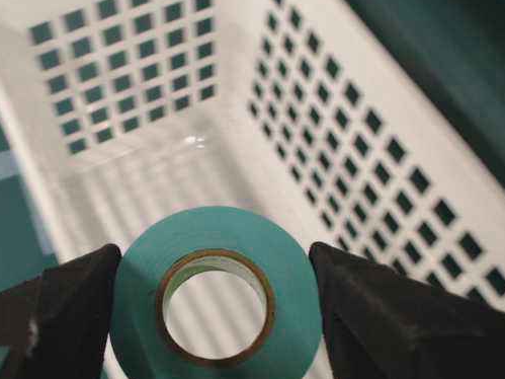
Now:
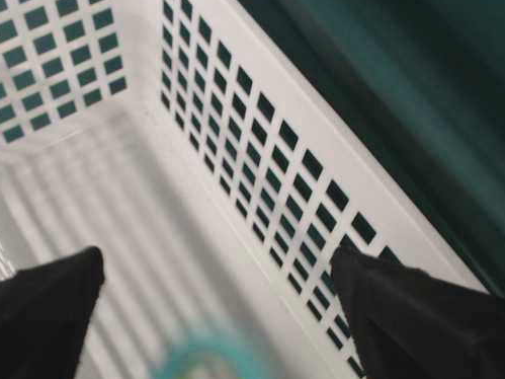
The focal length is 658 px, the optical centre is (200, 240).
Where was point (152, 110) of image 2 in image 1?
[238, 119]
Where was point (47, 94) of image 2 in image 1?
[141, 98]
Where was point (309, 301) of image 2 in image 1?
hidden
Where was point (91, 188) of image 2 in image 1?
[175, 193]
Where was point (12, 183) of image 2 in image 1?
[98, 183]
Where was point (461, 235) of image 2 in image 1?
out of view
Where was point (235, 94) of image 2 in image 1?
[339, 110]
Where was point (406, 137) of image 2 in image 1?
[494, 160]
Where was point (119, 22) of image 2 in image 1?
[219, 31]
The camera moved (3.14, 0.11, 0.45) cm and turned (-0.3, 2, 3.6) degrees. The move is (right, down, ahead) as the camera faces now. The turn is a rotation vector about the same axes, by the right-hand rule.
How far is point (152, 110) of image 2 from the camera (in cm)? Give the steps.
In image 1: (238, 119)
Lens distortion: small
Corrected for the turn = (238, 119) rotated by (0.3, -2, -3.6) degrees = (207, 114)
Disparity in x = 207 − 152 = 55 px
Pixels from centre = 207 − 200 = 7 px
Depth = (focal length × move right − pixels from centre × move ahead) / disparity = (658 × 3.14 − 7 × 0.45) / 55 = (2066.12 − 3.15) / 55 = 2062.97 / 55 = 37.5 cm
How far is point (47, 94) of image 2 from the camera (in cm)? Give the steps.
In image 1: (141, 98)
Lens distortion: small
Corrected for the turn = (141, 98) rotated by (0.3, -2, -3.6) degrees = (109, 99)
Disparity in x = 109 − 47 = 62 px
Pixels from centre = 109 − 200 = -91 px
Depth = (focal length × move right − pixels from centre × move ahead) / disparity = (658 × 3.14 − (-91) × 0.45) / 62 = (2066.12 − (-40.95)) / 62 = 2107.07 / 62 = 34.0 cm
